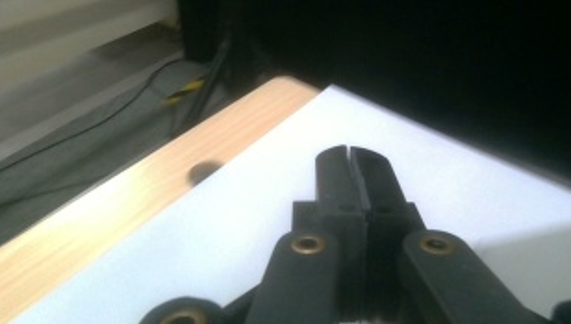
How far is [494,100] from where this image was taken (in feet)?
2.80

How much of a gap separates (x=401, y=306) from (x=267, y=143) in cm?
46.6

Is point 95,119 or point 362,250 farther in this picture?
point 95,119

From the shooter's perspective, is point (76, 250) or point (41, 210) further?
point (41, 210)

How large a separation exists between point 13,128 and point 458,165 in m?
1.67

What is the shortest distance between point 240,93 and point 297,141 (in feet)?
3.96

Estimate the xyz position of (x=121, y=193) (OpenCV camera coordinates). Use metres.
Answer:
(-0.197, 0.038, 0.495)

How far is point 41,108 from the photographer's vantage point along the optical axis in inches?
66.63

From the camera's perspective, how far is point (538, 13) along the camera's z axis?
714 mm

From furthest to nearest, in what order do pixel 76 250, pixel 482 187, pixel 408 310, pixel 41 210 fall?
1. pixel 41 210
2. pixel 482 187
3. pixel 76 250
4. pixel 408 310

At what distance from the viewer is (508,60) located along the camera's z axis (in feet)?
2.60

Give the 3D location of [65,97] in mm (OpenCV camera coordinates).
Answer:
(-936, -278, 1756)

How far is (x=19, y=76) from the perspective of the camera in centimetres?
140.6

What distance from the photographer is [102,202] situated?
0.48 m

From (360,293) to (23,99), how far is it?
6.576ft

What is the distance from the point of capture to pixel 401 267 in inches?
2.81

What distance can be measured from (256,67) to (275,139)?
1.13 m

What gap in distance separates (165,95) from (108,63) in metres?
0.40

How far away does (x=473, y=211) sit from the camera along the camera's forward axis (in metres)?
0.46

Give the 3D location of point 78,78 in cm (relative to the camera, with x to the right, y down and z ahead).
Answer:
(-93.4, -37.9, 185.9)

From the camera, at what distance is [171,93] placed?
5.931 feet

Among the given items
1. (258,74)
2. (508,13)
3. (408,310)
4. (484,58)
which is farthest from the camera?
(258,74)

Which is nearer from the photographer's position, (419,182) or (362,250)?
(362,250)
